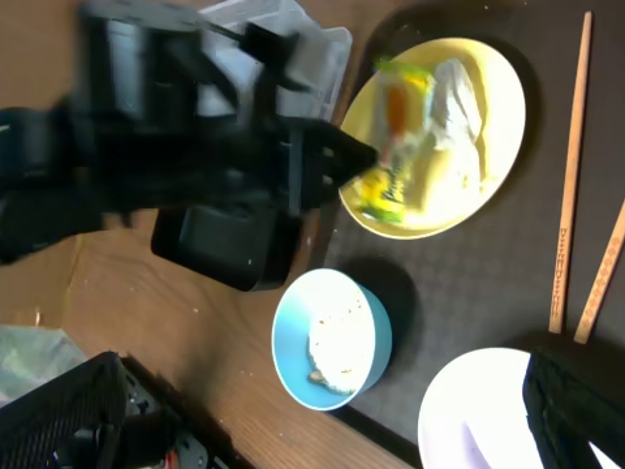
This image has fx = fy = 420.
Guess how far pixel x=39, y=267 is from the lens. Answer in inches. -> about 36.5 in
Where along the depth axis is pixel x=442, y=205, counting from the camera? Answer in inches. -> about 14.2 in
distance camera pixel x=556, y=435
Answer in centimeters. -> about 8.0 cm
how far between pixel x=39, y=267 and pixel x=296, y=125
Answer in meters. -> about 0.887 m
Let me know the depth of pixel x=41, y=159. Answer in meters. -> about 0.225 m
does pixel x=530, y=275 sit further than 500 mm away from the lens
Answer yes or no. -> no
